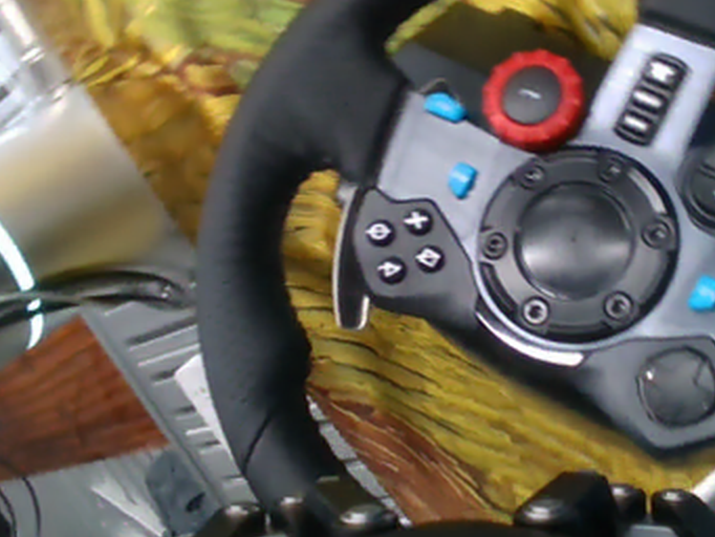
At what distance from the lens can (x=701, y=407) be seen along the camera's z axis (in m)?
0.287

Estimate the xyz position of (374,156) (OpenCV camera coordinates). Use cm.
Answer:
(0.6, -4.1, 34.5)

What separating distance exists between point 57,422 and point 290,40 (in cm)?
100.5

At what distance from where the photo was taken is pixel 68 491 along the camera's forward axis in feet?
4.366

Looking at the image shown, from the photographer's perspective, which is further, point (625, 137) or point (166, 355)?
point (166, 355)

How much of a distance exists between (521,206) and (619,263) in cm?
4.0

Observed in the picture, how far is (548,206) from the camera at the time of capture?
0.321 meters

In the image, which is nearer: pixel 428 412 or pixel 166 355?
pixel 428 412

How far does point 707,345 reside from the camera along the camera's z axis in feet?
0.961

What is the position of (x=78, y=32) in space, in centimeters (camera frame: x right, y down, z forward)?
(-19.0, -16.2, 67.4)

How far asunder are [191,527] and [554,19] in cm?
80.0

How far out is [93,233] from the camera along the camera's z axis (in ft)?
2.034

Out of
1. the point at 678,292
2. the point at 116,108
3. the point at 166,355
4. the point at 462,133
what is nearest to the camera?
the point at 678,292

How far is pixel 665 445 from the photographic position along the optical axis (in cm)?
29.5

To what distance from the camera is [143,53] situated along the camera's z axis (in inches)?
25.20

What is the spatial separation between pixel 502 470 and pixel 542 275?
388mm

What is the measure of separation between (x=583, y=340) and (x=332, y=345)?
1.302 feet

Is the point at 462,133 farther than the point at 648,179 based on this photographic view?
Yes

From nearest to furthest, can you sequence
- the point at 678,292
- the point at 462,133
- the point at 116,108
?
the point at 678,292, the point at 462,133, the point at 116,108

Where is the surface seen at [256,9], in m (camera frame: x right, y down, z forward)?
(-0.061, -0.158, 0.584)

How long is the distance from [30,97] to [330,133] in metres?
0.502

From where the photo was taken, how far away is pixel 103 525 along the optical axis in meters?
1.321

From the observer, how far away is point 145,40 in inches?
25.19
